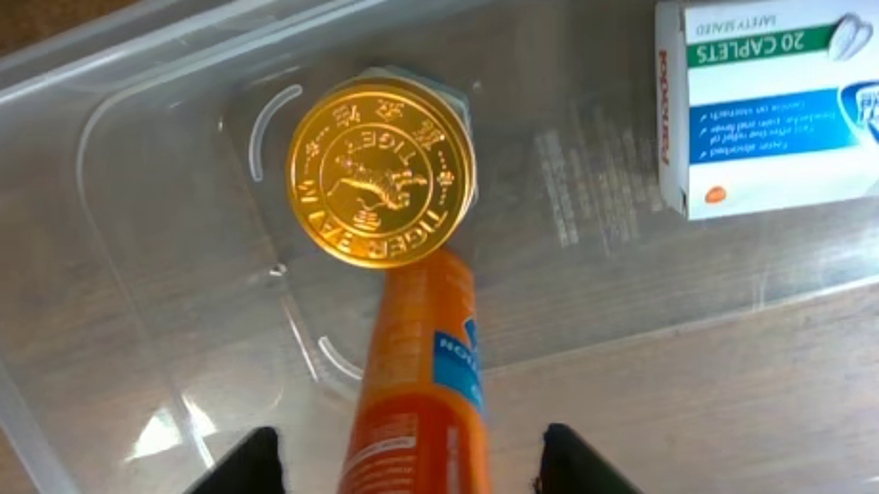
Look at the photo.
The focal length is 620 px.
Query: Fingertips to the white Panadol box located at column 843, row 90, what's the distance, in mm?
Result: 126mm
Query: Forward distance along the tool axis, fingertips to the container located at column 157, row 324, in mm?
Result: 104mm
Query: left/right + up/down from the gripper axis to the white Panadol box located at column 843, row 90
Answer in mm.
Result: right by 97mm, up by 41mm
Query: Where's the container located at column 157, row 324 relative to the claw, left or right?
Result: left
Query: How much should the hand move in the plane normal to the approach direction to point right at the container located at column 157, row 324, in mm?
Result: left by 87mm, down by 46mm
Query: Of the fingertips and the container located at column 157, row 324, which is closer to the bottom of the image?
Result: the fingertips
